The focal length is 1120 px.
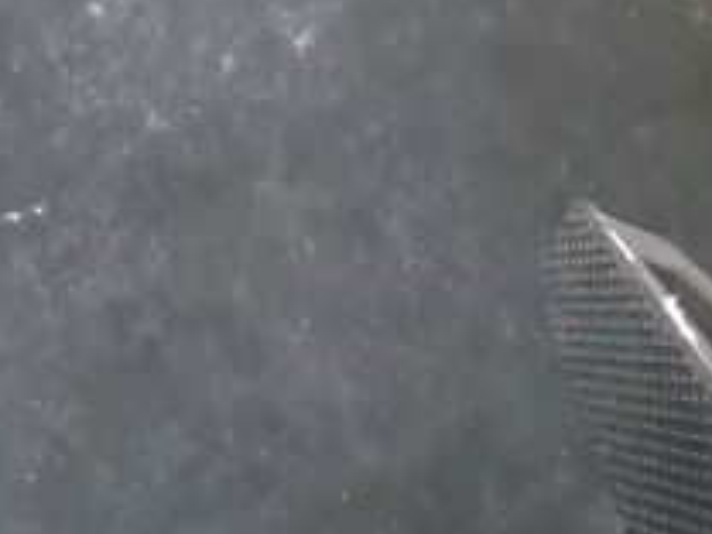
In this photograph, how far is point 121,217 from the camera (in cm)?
23.9

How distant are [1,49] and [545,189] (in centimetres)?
12.7

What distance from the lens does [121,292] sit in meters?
0.231

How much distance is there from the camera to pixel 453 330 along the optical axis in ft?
0.746

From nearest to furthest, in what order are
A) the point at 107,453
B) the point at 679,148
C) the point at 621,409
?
1. the point at 621,409
2. the point at 107,453
3. the point at 679,148

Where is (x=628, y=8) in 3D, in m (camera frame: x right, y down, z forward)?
(0.055, -0.054, 0.258)

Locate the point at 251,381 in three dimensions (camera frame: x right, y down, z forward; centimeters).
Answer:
(-2.1, 2.3, 22.3)

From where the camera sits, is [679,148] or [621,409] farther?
[679,148]

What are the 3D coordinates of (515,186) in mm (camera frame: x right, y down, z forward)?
(30, -16, 240)

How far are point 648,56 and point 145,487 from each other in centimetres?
13.6

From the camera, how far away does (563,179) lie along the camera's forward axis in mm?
241

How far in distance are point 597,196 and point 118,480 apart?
0.361 feet

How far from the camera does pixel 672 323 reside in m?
0.115

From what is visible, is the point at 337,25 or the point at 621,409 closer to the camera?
the point at 621,409

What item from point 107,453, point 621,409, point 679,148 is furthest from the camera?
point 679,148

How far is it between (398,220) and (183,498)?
7.2cm

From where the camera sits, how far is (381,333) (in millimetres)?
227

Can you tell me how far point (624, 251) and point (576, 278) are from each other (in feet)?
0.040

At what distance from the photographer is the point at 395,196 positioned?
9.45 inches

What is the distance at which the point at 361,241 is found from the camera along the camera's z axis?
23.5cm

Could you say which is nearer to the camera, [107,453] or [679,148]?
[107,453]

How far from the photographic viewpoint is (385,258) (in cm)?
23.4
